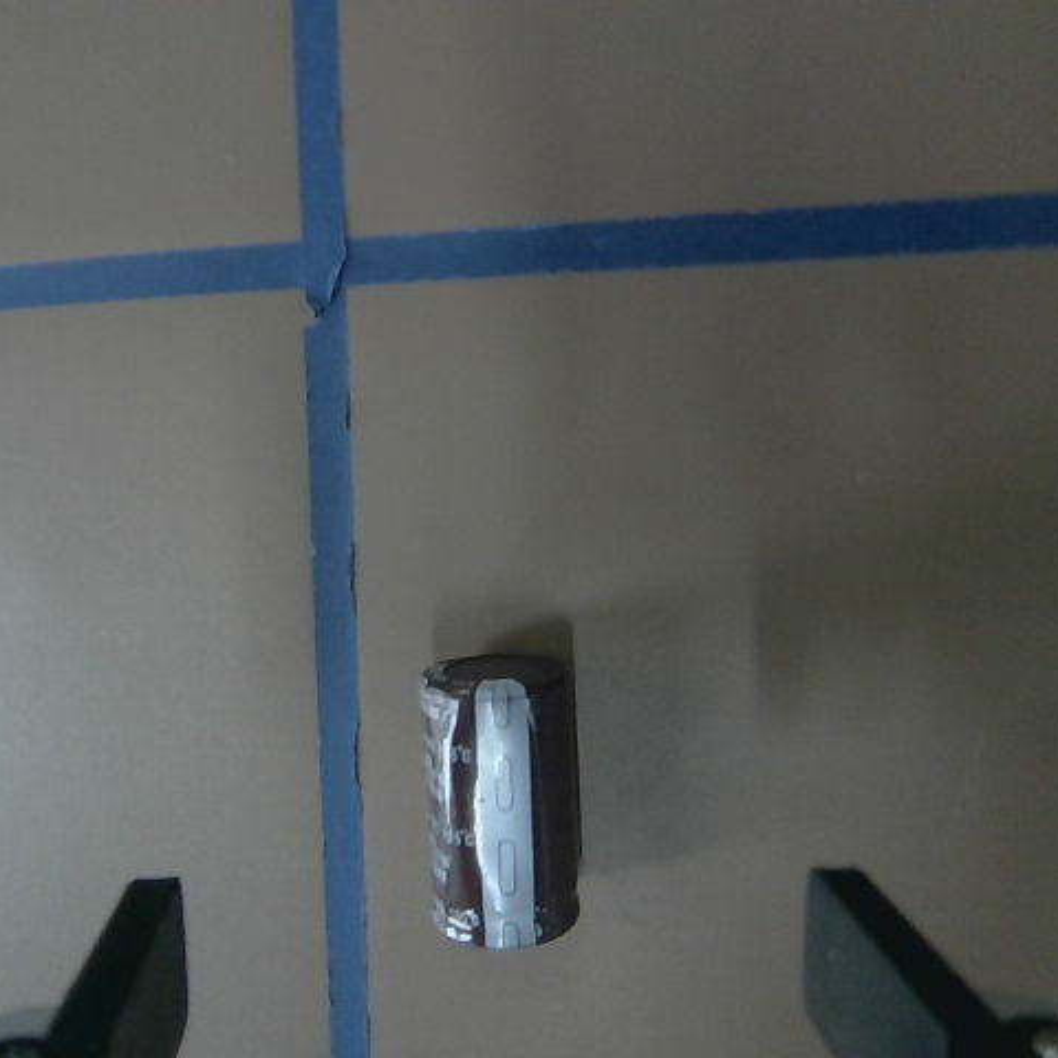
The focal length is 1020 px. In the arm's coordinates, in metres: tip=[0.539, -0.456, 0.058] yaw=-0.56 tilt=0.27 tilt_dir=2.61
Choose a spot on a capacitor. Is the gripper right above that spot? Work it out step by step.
Capacitor: pixel (505, 805)
Spot straight below the gripper: (520, 819)
Error right in the image ≈ -0.003 m
Error up in the image ≈ 0.003 m
Image right, in the arm's axes = (cos(yaw), sin(yaw)) = (cos(-0.56), sin(-0.56)) = (0.847, -0.531)
Image up, in the arm's axes = (-sin(yaw), cos(yaw)) = (0.531, 0.847)
Move = error right · image right + error up · image up = -0.003 · (0.847, -0.531) + 0.003 · (0.531, 0.847) = (-0.001, 0.004) m
New position = tip + move = (0.539, -0.456) + (-0.001, 0.004) = (0.538, -0.452) m
Distance to move = √((-0.001)² + 0.004²) = 0.004 m
Lined up (within 0.02 m)? 0.004 < 0.02, so yes
